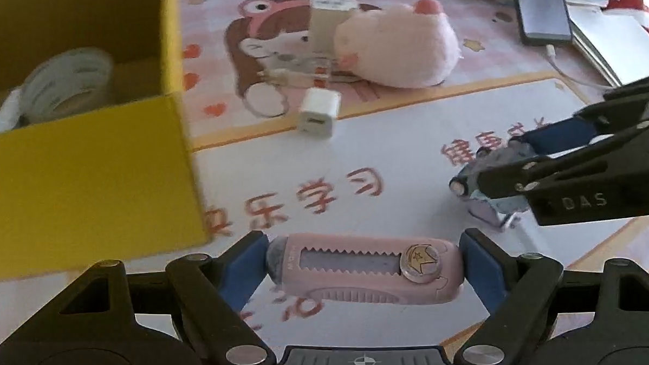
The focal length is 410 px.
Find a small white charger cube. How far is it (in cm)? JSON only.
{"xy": [318, 113], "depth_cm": 29.3}
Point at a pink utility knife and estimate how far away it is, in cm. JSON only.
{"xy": [363, 268], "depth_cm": 13.6}
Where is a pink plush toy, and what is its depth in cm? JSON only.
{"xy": [393, 53], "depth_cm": 32.6}
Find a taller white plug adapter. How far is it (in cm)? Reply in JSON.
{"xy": [330, 18], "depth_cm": 36.1}
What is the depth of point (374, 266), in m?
0.136
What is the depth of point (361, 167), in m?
0.295
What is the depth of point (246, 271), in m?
0.119
